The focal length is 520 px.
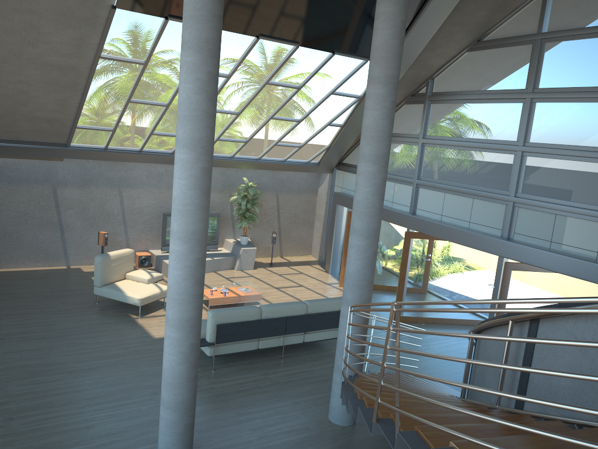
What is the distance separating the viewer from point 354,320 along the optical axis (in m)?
6.59

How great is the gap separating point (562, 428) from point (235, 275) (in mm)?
10827

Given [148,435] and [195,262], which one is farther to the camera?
[148,435]

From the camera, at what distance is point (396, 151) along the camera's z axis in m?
12.0

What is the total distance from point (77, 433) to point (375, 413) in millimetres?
4419

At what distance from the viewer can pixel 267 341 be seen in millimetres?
8544

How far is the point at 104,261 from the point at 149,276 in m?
0.95

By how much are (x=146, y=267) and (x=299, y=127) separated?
5.33 meters

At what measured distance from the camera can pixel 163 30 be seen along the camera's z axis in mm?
7941

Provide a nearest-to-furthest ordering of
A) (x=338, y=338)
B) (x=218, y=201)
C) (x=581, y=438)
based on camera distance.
(x=581, y=438) → (x=338, y=338) → (x=218, y=201)

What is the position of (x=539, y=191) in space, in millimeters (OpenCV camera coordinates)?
(4038, -554, 8702)

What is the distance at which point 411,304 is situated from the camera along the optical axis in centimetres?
281

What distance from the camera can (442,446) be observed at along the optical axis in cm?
275

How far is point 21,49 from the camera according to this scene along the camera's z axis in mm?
7949

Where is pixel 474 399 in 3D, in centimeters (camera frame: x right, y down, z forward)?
(170, 169, 503)

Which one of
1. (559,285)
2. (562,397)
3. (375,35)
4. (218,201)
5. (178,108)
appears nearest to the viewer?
(562,397)

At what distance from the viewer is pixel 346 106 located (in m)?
11.5

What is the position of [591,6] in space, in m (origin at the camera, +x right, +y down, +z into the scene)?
(4.49, -3.34, 7.96)

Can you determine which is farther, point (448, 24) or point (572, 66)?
point (448, 24)

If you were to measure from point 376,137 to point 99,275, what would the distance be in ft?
21.6

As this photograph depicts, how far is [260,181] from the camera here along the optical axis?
49.4ft

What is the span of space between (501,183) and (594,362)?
260 inches

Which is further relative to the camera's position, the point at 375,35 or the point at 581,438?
the point at 375,35
